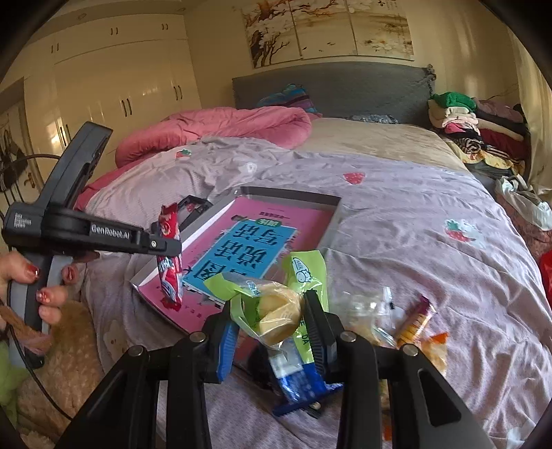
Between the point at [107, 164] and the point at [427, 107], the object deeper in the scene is the point at [107, 164].
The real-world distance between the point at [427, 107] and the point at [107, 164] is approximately 313.8 cm.
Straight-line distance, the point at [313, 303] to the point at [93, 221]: 14.3 cm.
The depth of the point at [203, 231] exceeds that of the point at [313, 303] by 27.9 cm.
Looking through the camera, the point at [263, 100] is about 188.4 cm away.
